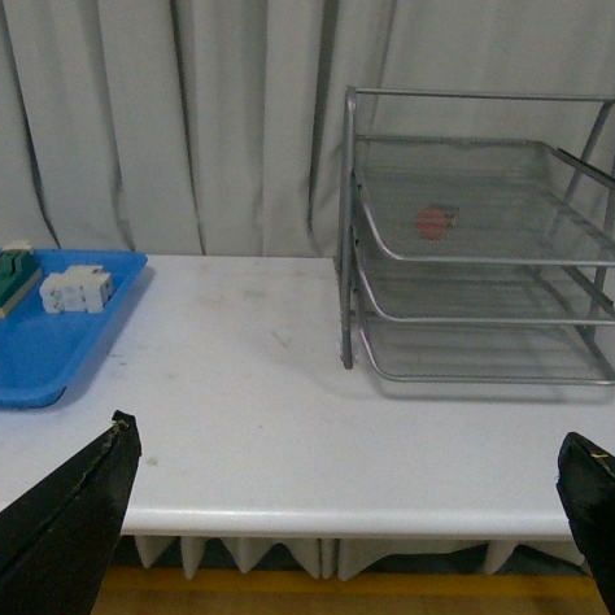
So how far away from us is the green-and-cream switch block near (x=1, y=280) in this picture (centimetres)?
64.0 cm

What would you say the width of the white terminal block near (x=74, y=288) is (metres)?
0.084 m

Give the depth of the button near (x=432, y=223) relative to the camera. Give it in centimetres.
66.7 cm

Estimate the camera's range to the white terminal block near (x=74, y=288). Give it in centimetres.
61.8 cm

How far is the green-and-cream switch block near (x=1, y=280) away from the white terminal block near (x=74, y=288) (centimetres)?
10.4 cm

